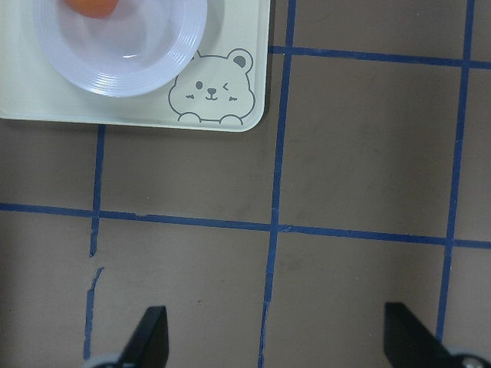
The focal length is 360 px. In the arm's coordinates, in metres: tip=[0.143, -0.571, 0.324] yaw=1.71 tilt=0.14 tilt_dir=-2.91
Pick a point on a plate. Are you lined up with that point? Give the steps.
Plate: at (125, 54)
Spot straight below the gripper: (260, 232)
Error right in the image ≈ -0.175 m
Error up in the image ≈ 0.244 m
Image right, in the arm's axes = (cos(yaw), sin(yaw)) = (cos(1.71), sin(1.71)) = (-0.139, 0.990)
Image up, in the arm's axes = (-sin(yaw), cos(yaw)) = (-0.990, -0.139)
Move = error right × image right + error up × image up = -0.175 × (-0.139, 0.990) + 0.244 × (-0.990, -0.139) = (-0.217, -0.207) m
Goal = tip + move = (0.143, -0.571) + (-0.217, -0.207) = (-0.074, -0.778) m
Distance to move = √((-0.217)² + (-0.207)²) = 0.300 m
Lined up (within 0.02 m)? 0.300 ≥ 0.02, so no
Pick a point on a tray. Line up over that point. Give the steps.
Tray: at (217, 93)
Spot straight below the gripper: (260, 232)
Error right in the image ≈ -0.053 m
Error up in the image ≈ 0.188 m
Image right, in the arm's axes = (cos(yaw), sin(yaw)) = (cos(1.71), sin(1.71)) = (-0.139, 0.990)
Image up, in the arm's axes = (-sin(yaw), cos(yaw)) = (-0.990, -0.139)
Move = error right × image right + error up × image up = -0.053 × (-0.139, 0.990) + 0.188 × (-0.990, -0.139) = (-0.179, -0.079) m
Goal = tip + move = (0.143, -0.571) + (-0.179, -0.079) = (-0.036, -0.650) m
Distance to move = √((-0.179)² + (-0.079)²) = 0.196 m
Lined up to begin with (within 0.02 m)? 0.196 ≥ 0.02, so no
